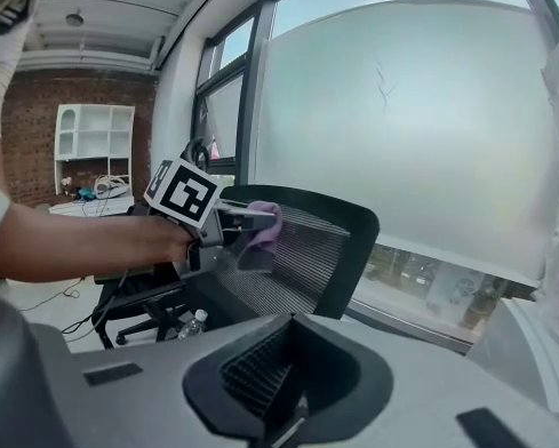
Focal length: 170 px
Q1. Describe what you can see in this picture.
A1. A person's arm reaches in with a hand-held gripper bearing a black-and-white marker, holding a cloth against the back of an office chair beside a big window.

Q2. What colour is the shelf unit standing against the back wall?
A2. The shelf unit is white.

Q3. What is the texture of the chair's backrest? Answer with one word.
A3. Mesh

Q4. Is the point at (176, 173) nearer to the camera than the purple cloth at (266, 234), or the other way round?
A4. the point at (176, 173)

